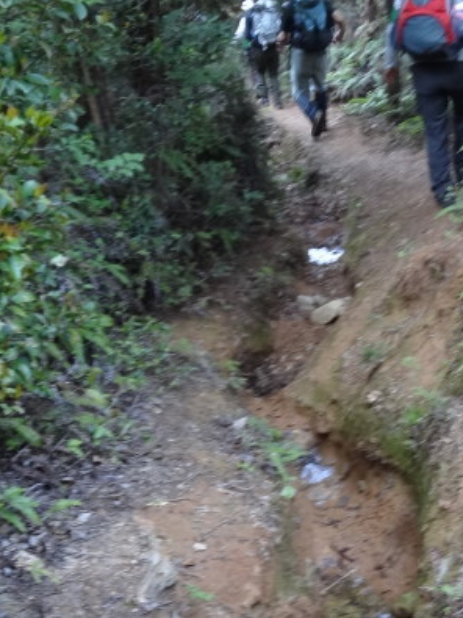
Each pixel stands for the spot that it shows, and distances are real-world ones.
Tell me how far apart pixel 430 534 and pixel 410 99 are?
718cm

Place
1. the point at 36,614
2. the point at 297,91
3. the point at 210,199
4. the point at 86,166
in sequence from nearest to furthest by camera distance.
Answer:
1. the point at 36,614
2. the point at 86,166
3. the point at 210,199
4. the point at 297,91

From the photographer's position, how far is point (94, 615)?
4533mm

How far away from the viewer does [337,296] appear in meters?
8.16

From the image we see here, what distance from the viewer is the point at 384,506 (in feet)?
18.3

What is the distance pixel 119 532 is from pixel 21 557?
59 centimetres

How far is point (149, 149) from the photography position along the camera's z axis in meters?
7.58

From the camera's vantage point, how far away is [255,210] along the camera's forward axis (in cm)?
893

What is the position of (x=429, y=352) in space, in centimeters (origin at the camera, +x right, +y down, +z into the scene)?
(131, 29, 576)

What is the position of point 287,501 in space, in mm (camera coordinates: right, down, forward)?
(370, 1275, 5804)

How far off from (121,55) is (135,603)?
4.37 metres

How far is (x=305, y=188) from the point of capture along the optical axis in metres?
10.4

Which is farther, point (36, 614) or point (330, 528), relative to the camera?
point (330, 528)

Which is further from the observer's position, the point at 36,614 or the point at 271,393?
the point at 271,393

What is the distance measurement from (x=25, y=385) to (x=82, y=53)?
3.00m

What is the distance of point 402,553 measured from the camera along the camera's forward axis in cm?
516

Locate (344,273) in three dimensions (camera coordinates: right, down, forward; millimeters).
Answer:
(1077, -341, 8305)

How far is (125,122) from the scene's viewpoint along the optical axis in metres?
7.49

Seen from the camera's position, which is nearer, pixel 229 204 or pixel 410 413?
pixel 410 413

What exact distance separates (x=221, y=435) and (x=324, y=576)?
1.26m

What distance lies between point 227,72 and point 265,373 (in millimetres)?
2780

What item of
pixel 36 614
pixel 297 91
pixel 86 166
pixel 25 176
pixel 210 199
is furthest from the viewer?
pixel 297 91

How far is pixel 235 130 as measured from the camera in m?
8.85
